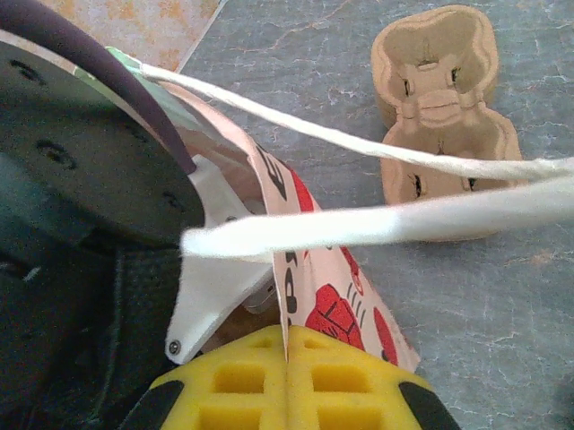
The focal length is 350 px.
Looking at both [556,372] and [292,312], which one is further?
[556,372]

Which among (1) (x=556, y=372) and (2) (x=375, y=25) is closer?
(1) (x=556, y=372)

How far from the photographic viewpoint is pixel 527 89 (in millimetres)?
373

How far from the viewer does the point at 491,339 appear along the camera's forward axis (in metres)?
0.30

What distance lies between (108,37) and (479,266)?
0.59 m

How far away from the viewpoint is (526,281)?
309 mm

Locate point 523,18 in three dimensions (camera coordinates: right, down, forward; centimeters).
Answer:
(27.2, -22.7, 40.7)

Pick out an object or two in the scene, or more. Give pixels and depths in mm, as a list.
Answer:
- brown carrier (439, 116): 298 mm

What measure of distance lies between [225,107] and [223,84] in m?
0.04

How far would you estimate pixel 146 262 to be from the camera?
2.63 inches

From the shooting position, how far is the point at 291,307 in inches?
3.64

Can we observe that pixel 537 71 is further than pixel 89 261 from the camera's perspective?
Yes

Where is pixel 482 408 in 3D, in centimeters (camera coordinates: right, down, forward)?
(15.8, 16.2, 28.6)

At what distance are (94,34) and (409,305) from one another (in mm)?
565

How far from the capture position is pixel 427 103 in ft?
0.99

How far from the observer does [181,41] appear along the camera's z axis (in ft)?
2.11

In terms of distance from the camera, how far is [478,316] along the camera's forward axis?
31.1 cm

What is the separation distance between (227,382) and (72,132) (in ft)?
0.19
